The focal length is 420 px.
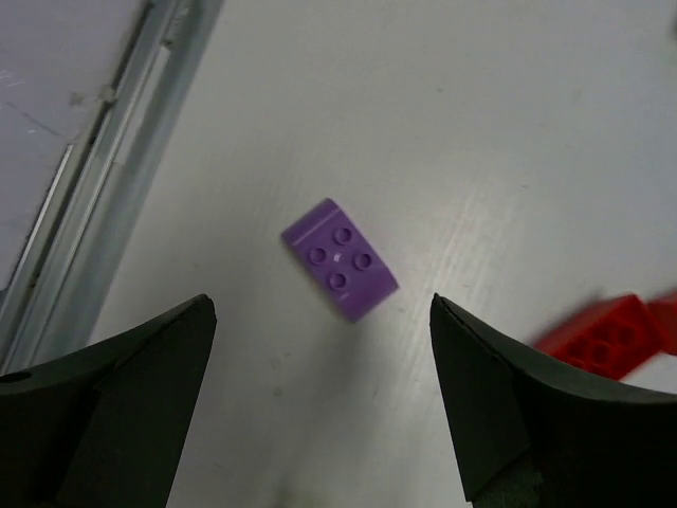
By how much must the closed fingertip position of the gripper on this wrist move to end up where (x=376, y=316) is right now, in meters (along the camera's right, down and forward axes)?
(0.026, 0.014, 0.076)

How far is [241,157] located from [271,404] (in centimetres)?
13.7

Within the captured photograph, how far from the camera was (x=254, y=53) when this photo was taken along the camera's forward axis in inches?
9.26

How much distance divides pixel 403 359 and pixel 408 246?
62mm

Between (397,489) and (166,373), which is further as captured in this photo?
(397,489)

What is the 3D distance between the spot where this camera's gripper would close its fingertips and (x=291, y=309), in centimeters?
7.9

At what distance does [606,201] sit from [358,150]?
14.2 cm

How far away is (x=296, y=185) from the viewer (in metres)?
0.230

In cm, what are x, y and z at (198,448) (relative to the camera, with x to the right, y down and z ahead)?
(-7.5, 10.1, 22.1)

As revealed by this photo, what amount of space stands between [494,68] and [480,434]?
0.692 ft

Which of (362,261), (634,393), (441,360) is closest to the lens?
(634,393)

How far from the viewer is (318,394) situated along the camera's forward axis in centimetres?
22.3

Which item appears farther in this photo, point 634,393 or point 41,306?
point 41,306

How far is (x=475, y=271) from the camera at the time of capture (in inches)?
8.94

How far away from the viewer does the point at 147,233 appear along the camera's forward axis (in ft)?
0.751

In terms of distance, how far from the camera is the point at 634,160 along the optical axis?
0.231m

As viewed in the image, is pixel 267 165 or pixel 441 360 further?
pixel 267 165

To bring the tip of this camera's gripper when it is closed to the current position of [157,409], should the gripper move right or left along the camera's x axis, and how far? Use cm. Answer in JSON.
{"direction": "left", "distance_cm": 3.9}

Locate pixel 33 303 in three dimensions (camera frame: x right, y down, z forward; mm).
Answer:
(-170, 24, 228)

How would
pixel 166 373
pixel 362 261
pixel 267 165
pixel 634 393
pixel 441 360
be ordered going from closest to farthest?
pixel 634 393 < pixel 166 373 < pixel 441 360 < pixel 362 261 < pixel 267 165

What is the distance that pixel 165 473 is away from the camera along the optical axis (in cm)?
10.9

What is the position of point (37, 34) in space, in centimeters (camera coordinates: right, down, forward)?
(-17.0, -12.7, 23.1)

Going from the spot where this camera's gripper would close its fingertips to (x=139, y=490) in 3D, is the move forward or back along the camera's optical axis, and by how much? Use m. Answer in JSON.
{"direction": "back", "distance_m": 0.055}

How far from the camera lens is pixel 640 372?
0.224m

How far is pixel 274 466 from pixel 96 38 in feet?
0.841

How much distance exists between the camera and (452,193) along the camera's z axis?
230 millimetres

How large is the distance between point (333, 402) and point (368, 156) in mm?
136
